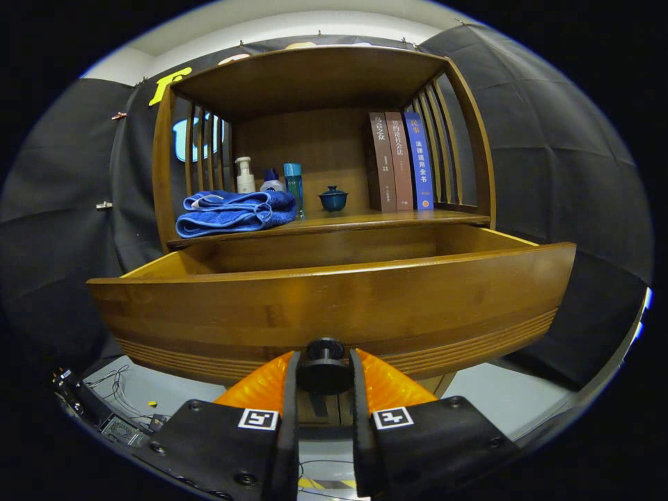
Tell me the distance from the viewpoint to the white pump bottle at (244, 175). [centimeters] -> Roughly 48.8 cm.
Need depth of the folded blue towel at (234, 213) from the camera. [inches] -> Roughly 12.3 in.
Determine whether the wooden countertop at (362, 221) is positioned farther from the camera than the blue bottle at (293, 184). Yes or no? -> No.
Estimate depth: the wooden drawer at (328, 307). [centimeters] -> Roughly 14.5 cm.
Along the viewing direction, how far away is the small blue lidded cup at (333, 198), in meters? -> Roughly 0.518 m.
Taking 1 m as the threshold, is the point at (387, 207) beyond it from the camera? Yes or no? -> No.
